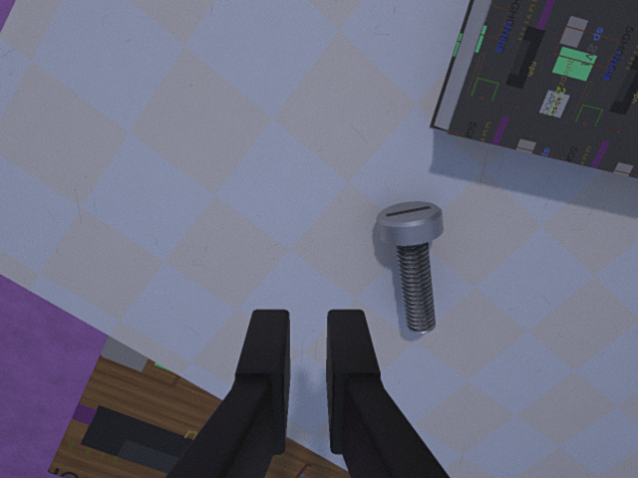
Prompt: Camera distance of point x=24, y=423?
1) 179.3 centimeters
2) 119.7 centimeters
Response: 2

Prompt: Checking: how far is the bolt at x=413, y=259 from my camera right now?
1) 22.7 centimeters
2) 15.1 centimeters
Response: 1

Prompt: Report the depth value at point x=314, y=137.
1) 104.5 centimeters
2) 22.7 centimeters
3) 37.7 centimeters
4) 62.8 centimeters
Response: 2

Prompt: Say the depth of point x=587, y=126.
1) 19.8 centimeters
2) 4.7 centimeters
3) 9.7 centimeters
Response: 1

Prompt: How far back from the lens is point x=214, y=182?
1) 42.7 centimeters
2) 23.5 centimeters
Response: 2

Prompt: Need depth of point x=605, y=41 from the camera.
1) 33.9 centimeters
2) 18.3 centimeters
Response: 2

